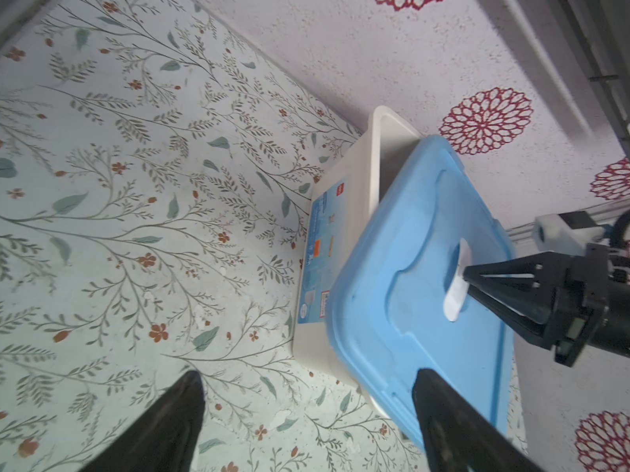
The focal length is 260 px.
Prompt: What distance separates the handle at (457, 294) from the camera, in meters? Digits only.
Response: 0.297

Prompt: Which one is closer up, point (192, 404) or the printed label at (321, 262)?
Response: point (192, 404)

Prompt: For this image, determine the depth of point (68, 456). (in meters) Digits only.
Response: 0.228

